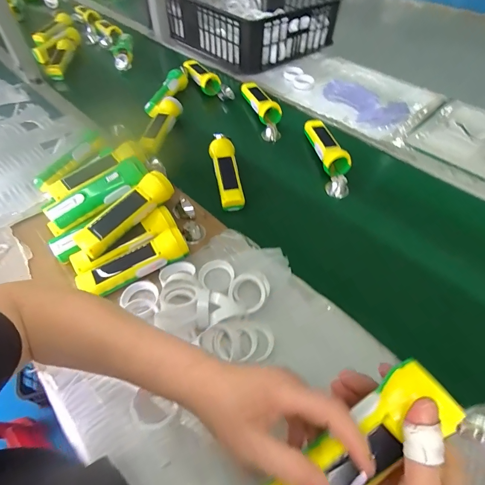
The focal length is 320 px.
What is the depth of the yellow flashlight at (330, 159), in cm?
66.7
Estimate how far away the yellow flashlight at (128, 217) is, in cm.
48.8
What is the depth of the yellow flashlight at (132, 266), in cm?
47.6
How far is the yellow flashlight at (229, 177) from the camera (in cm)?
62.5
